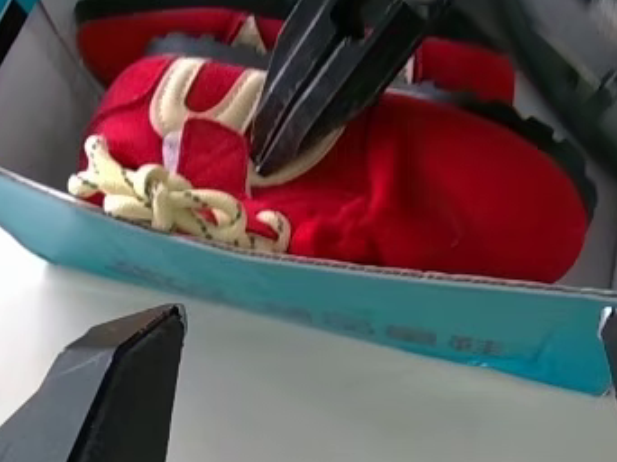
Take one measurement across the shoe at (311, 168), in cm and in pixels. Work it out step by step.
Actual span ≈ 16.2 cm
Opposite edges: (90, 132), (590, 215)
Span in the image = √((590 - 90)² + (215 - 132)²) = 507 px
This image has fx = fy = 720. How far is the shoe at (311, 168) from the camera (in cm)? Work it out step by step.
Depth = focal length × actual span / span in the image = 720 × 16.2 / 507 = 23.0 cm
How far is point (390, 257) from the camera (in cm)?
21.1
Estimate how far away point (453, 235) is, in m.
0.212
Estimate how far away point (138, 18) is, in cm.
24.5
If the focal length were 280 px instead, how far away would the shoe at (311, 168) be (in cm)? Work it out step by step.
Depth = focal length × actual span / span in the image = 280 × 16.2 / 507 = 8.9 cm
